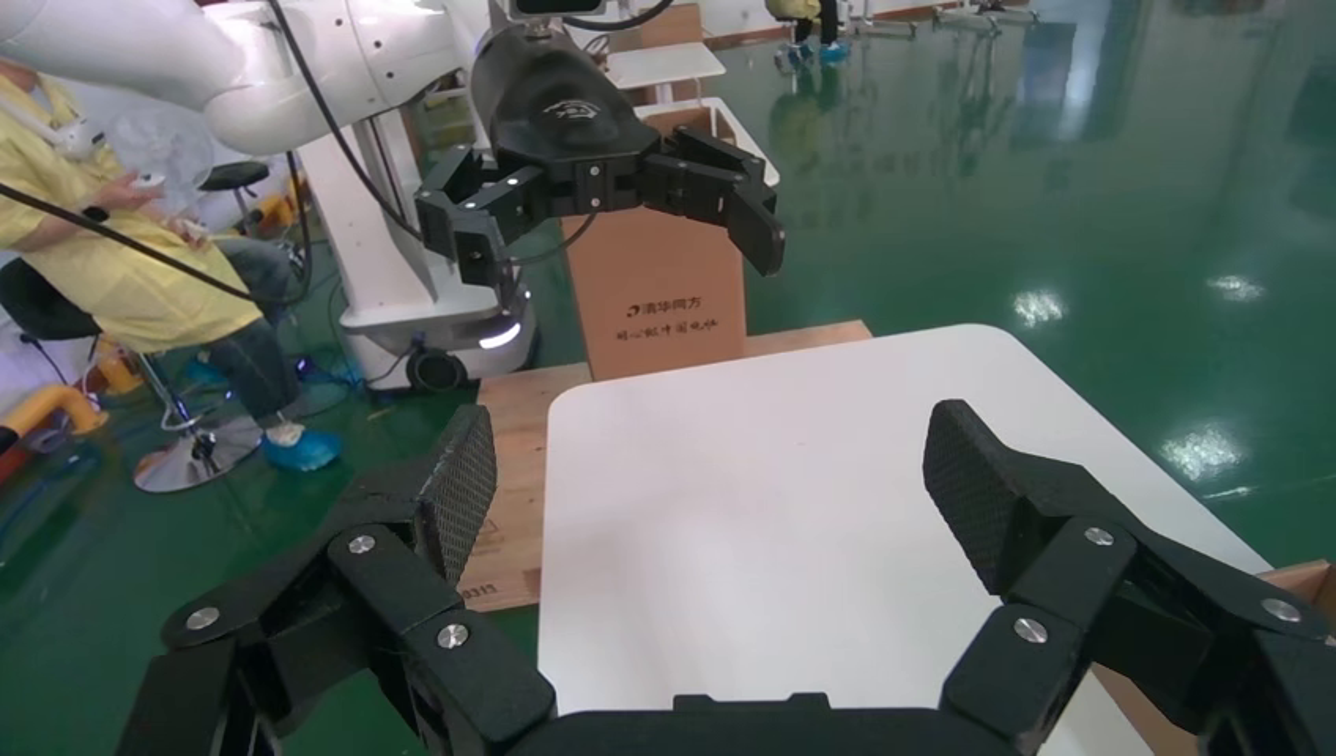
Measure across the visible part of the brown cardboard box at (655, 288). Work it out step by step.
True size ≈ 38.1 cm
Edge pixels: (577, 301), (740, 275)
Apparent size = sqrt((740 - 577)^2 + (301 - 275)^2) = 165 px
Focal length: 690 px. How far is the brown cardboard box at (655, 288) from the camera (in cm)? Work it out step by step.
Depth = focal length * true size / apparent size = 690 * 38.1 / 165 = 159.3 cm
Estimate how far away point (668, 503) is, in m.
0.652
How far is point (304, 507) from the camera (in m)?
2.037
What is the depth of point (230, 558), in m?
1.887
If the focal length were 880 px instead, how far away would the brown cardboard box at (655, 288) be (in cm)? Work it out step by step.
Depth = focal length * true size / apparent size = 880 * 38.1 / 165 = 203.2 cm
